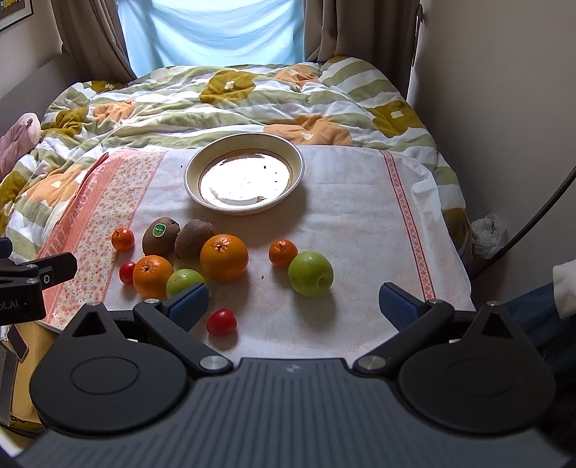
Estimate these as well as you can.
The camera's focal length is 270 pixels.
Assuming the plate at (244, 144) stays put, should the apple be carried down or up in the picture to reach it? Up
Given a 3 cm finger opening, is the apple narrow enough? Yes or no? No
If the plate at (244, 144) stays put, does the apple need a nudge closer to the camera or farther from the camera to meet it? Farther
